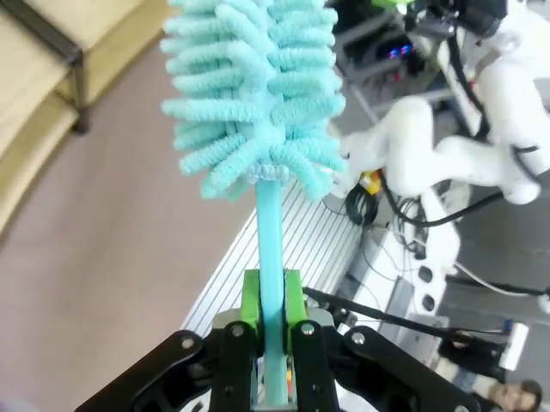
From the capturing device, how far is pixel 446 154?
699 millimetres

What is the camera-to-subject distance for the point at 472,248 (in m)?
2.613

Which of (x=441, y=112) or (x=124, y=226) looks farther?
(x=441, y=112)

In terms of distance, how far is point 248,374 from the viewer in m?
0.090

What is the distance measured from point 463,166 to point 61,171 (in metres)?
0.921

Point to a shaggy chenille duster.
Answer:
(253, 94)

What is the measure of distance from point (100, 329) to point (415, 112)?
876mm

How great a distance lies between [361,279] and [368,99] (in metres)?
1.730

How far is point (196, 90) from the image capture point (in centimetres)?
10.4

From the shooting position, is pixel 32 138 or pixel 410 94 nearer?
pixel 32 138

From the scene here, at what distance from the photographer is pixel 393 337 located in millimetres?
1102

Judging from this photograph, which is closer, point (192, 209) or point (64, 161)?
point (64, 161)

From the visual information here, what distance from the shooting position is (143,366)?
0.299 ft

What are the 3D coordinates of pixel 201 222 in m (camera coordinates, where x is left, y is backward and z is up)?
(0.160, -0.664, -0.026)

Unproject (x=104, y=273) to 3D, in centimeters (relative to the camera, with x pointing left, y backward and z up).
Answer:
(34.0, -55.0, -12.5)

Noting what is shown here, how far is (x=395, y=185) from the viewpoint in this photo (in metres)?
0.729

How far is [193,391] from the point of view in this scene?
102 millimetres

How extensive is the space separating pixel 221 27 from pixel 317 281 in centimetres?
100.1
